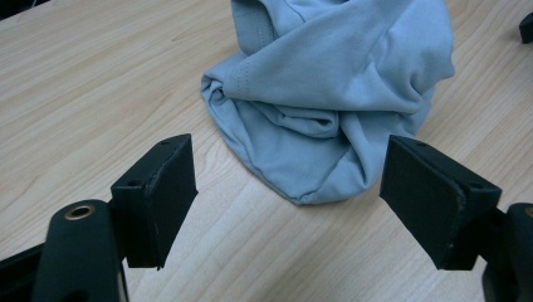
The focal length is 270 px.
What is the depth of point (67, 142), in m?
0.209
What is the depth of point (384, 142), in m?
0.179
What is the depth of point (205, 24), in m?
0.280
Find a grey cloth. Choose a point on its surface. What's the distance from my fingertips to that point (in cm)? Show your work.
Where the fingertips would meet: at (290, 156), depth ≈ 11.2 cm
Grey cloth: at (322, 87), depth ≈ 16.0 cm
Ahead = object depth − fingertip depth = 16.0 − 11.2 = 4.8 cm
Right of the fingertips ≈ 2.3 cm
Down from the fingertips ≈ -3.9 cm
Straight-line distance = √(ahead² + right² + down²) = √(4.8² + 2.3² + (-3.9)²) = 6.6 cm
